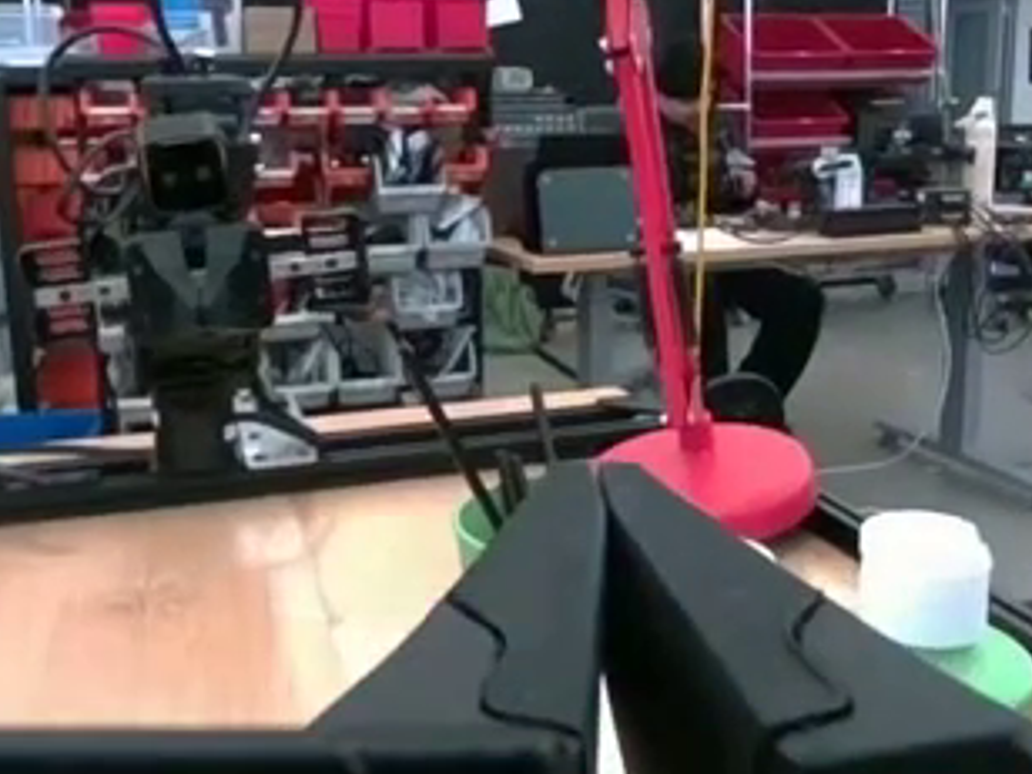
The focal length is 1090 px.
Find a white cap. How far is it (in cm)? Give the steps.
Position in the image: (923, 547)
Endpoints: (863, 576), (986, 583)
Apparent size = √((986 - 863)² + (583 - 576)²) = 123 px
Real size ≈ 2.5 cm
Distance from the camera = focal length · real size / apparent size = 1090 · 2.5 / 123 = 22.2 cm
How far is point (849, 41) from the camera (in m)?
4.426
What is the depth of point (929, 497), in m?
2.760
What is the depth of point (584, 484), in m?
0.099
